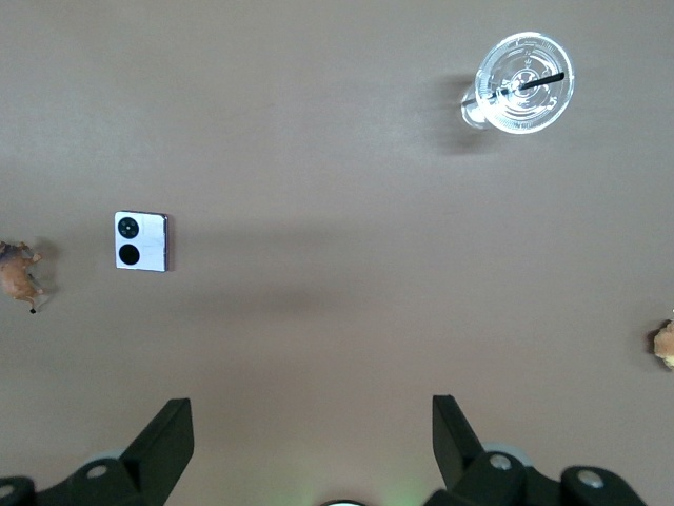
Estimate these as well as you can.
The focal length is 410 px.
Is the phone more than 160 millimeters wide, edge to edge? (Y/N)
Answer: N
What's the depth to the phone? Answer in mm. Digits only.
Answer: 589
